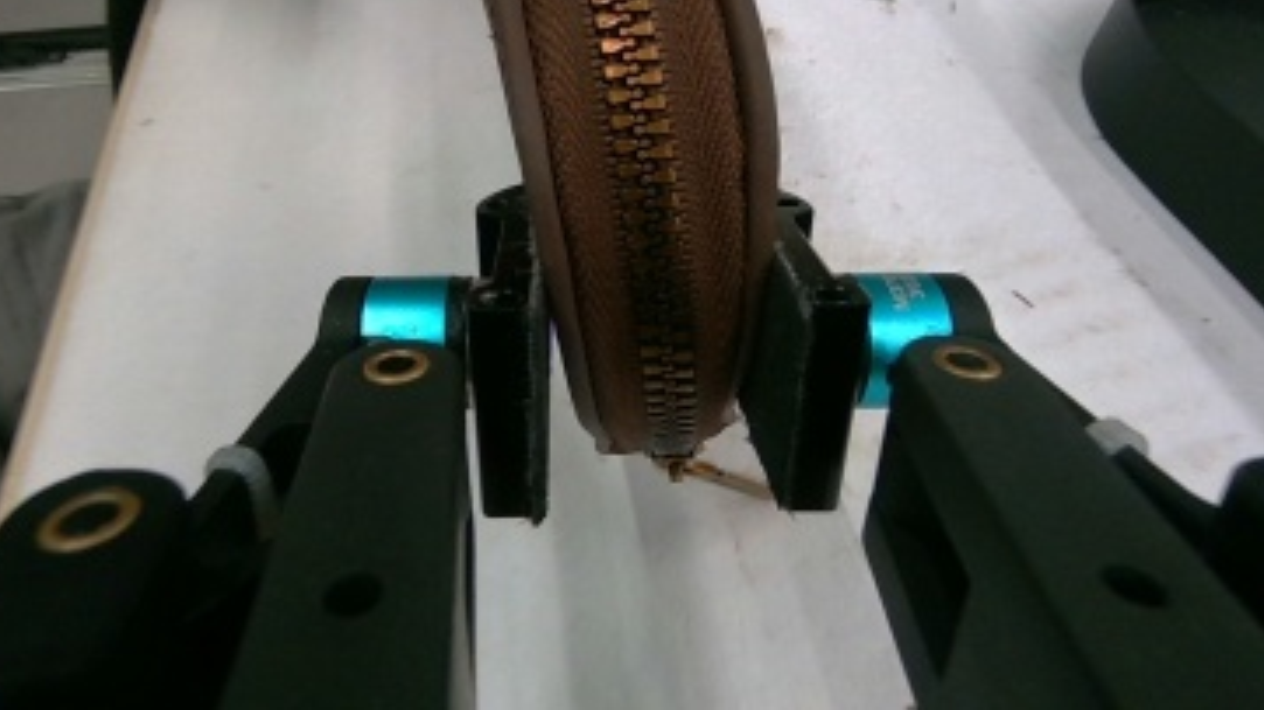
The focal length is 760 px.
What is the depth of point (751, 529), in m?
0.149
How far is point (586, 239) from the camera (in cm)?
8.8
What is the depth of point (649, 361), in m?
0.095
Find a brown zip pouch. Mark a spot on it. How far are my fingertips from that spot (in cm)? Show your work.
Where the fingertips would meet: at (637, 333), depth ≈ 11.2 cm
Brown zip pouch: at (621, 8), depth ≈ 8.1 cm
Ahead = object depth - fingertip depth = 8.1 - 11.2 = -3.1 cm
Right of the fingertips ≈ -0.4 cm
Down from the fingertips ≈ -3.6 cm
Total distance = √(ahead² + right² + down²) = √((-3.1)² + (-0.4)² + (-3.6)²) = 4.8 cm
